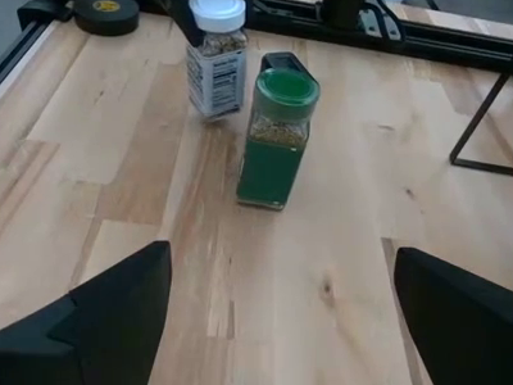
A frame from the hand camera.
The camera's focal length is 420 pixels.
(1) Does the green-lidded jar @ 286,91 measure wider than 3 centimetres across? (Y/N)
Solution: Y
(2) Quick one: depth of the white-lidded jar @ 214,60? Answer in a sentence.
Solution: The photo places the white-lidded jar @ 214,60 at a depth of 34.1 centimetres.
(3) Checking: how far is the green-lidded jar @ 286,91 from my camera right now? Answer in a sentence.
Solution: The camera is separated from the green-lidded jar @ 286,91 by 27.4 centimetres.
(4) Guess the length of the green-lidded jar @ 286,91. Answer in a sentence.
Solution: The longest measurement of the green-lidded jar @ 286,91 is around 10.9 centimetres.
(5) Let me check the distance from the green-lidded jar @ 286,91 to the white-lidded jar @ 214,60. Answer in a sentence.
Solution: A string stretched from the green-lidded jar @ 286,91 to the white-lidded jar @ 214,60 would measure 9.4 centimetres.
